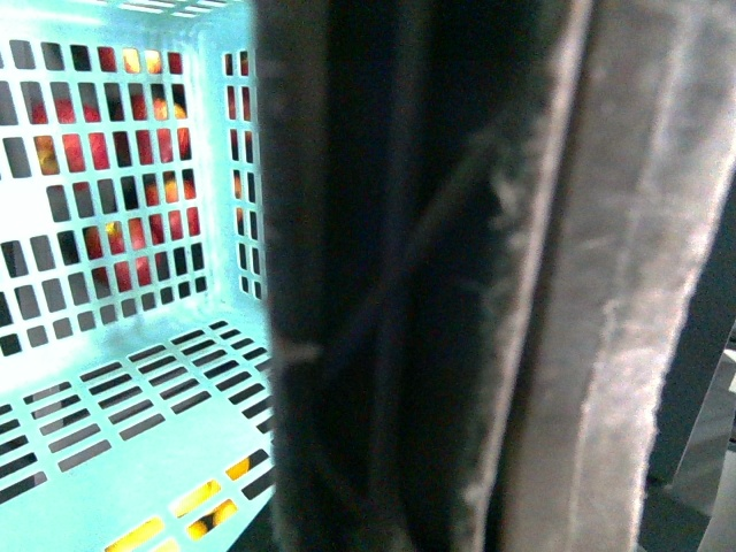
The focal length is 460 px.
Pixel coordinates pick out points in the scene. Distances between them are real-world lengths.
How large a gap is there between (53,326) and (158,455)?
113 millimetres

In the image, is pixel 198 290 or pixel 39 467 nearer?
pixel 39 467

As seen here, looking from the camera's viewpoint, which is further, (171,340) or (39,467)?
(171,340)

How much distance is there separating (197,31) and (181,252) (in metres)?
0.145

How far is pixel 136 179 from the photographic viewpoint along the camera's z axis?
0.919 feet

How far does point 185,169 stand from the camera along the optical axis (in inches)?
12.73

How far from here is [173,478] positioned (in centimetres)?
22.1

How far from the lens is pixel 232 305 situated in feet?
1.165

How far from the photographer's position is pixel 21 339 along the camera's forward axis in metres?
0.266

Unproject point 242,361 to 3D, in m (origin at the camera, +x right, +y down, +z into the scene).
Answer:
(-0.084, 0.053, 0.308)

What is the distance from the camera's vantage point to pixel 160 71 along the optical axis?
0.282m

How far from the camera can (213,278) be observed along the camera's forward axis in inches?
13.70

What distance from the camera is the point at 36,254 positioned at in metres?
0.260

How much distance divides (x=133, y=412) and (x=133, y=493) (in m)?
0.060

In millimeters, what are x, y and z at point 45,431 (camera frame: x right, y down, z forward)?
(-174, 81, 246)

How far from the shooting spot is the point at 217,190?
1.068 feet

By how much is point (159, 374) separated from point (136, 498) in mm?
95

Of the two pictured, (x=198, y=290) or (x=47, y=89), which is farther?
(x=198, y=290)

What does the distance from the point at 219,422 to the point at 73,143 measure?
178 mm

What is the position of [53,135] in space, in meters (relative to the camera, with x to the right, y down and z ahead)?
(-0.172, -0.081, 0.249)

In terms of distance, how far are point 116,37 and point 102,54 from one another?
0.51 inches
